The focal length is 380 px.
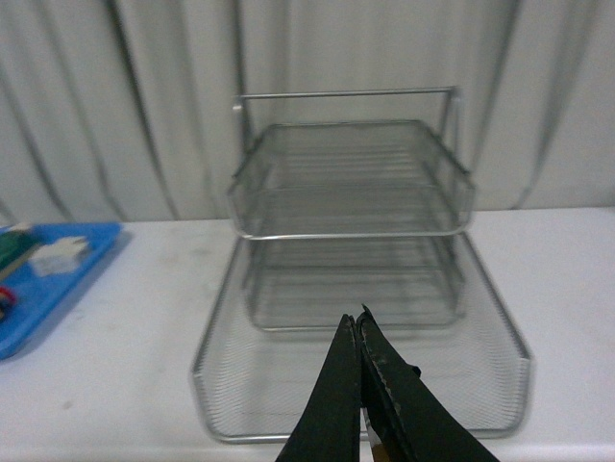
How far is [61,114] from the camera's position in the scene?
2.034 feet

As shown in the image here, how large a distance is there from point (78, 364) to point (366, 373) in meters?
0.513

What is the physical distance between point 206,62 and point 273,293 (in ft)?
1.190

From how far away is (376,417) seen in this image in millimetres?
77

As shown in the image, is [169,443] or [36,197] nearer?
[169,443]

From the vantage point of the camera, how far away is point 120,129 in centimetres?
63.4

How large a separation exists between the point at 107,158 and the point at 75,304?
0.256 m

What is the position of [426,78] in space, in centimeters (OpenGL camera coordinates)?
(18.5, 24.6, -59.7)

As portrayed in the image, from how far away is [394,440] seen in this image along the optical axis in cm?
6.6

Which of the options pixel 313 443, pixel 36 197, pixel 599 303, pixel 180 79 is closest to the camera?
pixel 313 443

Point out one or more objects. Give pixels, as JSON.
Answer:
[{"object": "rack", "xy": [356, 232]}]

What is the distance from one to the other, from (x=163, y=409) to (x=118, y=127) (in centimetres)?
45.7

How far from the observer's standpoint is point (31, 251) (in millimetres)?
676

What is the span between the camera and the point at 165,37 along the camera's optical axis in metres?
0.562

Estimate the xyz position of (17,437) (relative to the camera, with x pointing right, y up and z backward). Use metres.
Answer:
(-0.306, -0.212, -0.400)

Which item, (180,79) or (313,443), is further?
(180,79)

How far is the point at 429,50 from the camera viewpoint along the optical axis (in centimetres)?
57.5

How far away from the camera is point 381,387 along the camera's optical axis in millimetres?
72
